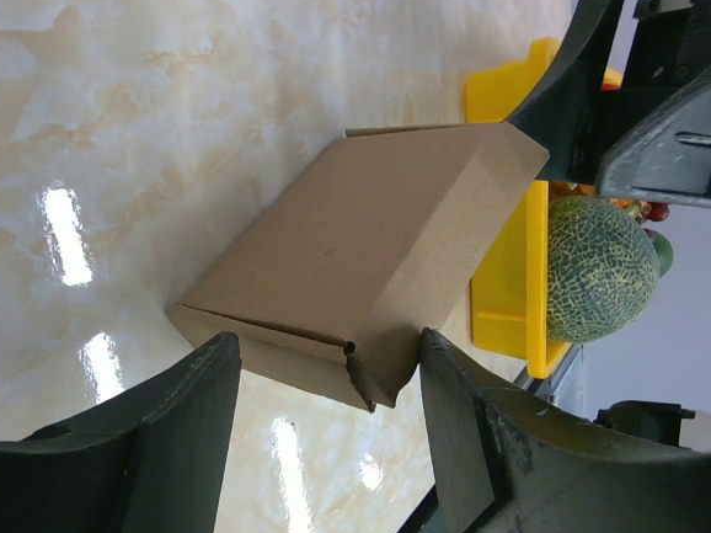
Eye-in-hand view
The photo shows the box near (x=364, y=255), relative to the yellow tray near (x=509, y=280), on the left.
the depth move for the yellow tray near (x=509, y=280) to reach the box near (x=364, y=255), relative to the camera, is closer
